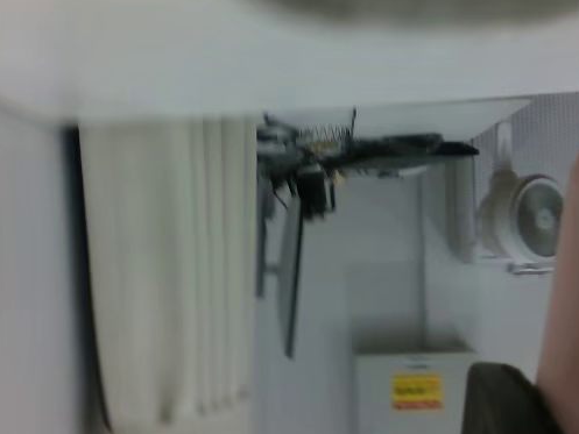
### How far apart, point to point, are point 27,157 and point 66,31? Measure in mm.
approximately 249mm

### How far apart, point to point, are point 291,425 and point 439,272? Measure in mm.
approximately 999mm

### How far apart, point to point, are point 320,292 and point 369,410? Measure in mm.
approximately 602mm

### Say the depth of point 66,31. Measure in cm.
approximately 41.0cm

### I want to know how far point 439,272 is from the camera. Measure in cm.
approximately 327.8cm

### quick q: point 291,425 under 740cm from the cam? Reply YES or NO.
YES

